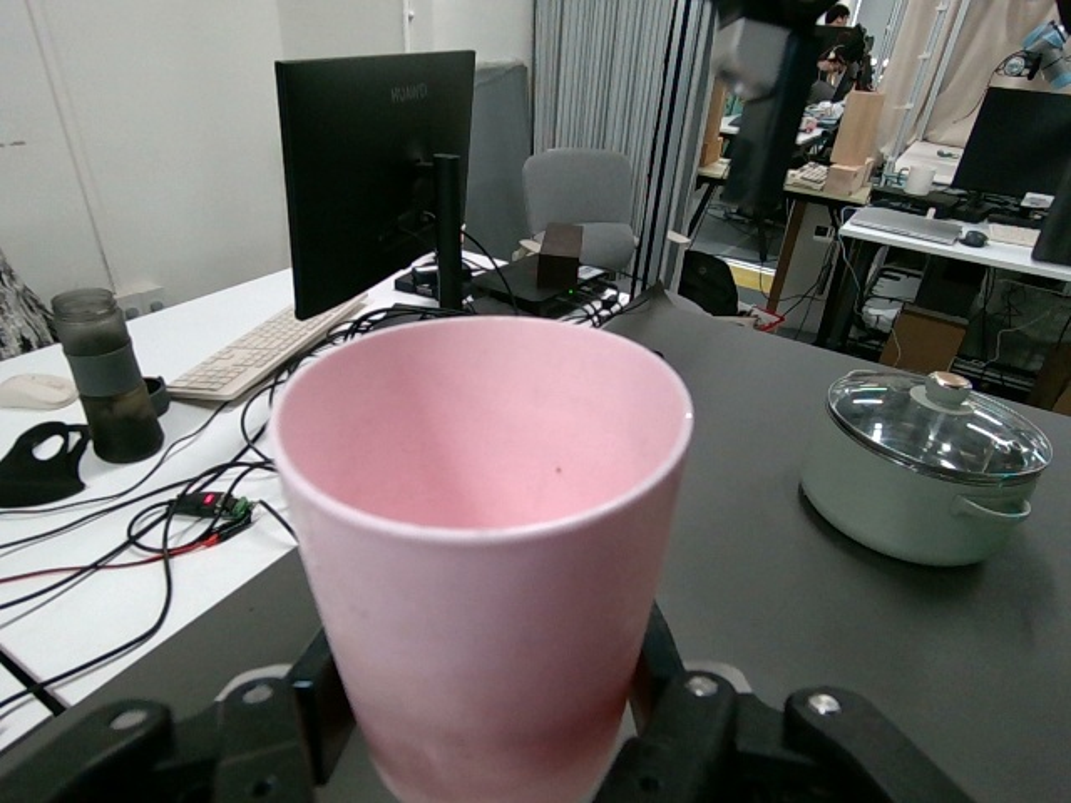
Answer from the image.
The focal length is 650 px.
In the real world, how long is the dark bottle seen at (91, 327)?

0.22 m

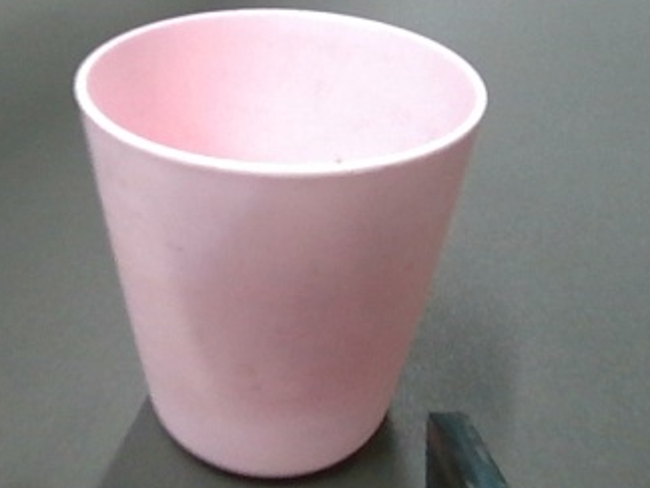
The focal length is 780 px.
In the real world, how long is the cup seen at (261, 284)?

0.10 m

